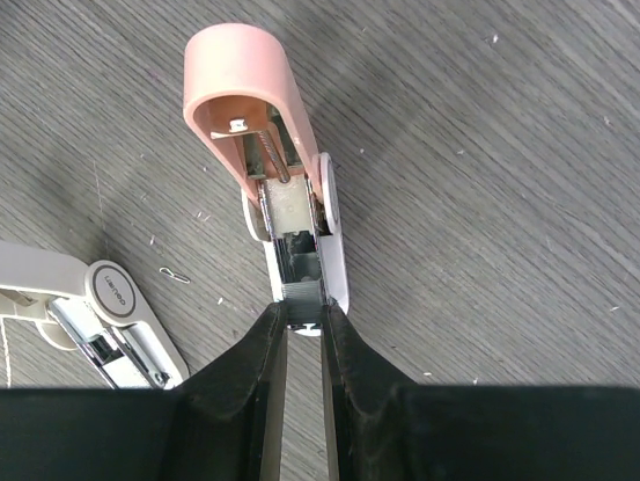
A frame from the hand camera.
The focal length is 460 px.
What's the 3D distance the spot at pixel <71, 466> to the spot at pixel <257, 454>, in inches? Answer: 1.6
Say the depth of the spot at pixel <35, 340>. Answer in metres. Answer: 0.190
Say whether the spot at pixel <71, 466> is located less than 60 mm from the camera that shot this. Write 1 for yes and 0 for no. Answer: 1
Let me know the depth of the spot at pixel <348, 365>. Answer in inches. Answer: 3.6
